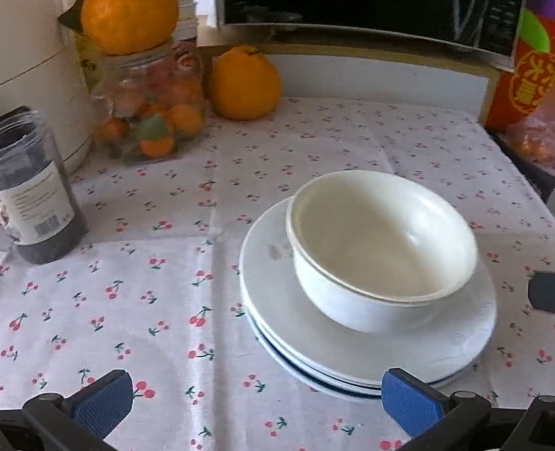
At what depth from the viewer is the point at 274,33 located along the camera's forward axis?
54.8 cm

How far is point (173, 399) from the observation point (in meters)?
0.211

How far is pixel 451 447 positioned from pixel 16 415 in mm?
105

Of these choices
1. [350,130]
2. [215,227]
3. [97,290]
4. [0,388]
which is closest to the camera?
[0,388]

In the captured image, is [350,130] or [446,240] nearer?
[446,240]

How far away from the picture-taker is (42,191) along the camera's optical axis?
0.260 metres

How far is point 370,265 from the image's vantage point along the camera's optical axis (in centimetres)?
24.8

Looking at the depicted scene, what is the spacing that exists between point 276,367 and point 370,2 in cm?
46.7

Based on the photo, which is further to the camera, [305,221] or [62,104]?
[62,104]

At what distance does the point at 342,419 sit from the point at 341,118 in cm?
40.1

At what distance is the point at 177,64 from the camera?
0.394 meters

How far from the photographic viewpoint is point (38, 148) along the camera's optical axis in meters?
0.246

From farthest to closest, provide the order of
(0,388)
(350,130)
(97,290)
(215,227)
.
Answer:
(350,130) → (215,227) → (97,290) → (0,388)

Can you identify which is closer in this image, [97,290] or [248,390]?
[248,390]

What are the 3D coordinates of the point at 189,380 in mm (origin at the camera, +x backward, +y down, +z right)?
(-222, 96, -55)

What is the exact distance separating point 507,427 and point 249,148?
1.296ft

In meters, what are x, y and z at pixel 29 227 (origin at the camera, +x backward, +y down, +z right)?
(-0.267, -0.005, -0.199)

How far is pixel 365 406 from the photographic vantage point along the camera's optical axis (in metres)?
0.213

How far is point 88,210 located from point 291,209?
0.230 metres

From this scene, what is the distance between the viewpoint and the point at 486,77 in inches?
22.16

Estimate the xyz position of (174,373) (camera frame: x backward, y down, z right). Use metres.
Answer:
(-0.225, 0.092, -0.065)

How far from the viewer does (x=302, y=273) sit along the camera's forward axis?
0.205 m

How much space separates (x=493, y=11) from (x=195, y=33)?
0.427 m
